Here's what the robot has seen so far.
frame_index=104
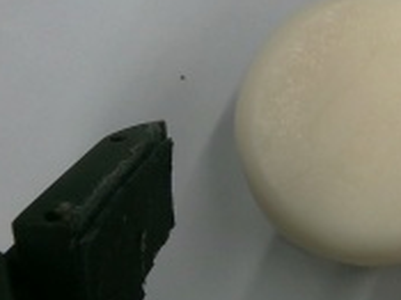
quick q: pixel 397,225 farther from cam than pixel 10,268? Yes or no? Yes
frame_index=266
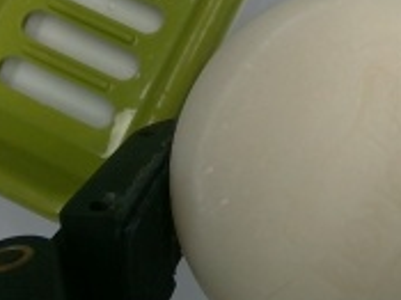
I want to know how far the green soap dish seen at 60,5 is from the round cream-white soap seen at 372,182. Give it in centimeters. 14.2 centimetres or so.
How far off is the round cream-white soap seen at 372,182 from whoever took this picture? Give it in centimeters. Its depth is about 6.9 centimetres.
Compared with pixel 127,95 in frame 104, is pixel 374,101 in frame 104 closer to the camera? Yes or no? Yes
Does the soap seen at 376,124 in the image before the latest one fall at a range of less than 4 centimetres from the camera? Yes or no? No
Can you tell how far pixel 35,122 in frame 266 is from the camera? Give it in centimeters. The depth is 17.7 centimetres.
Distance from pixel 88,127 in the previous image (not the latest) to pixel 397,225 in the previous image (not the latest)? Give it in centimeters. About 10.2 centimetres.
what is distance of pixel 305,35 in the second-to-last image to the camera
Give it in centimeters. That's 11.3 centimetres.
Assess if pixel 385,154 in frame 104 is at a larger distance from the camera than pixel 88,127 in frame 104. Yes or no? No
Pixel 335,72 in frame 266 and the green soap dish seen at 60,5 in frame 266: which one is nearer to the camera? That's pixel 335,72 in frame 266.
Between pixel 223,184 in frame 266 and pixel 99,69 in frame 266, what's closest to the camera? Looks like pixel 223,184 in frame 266.
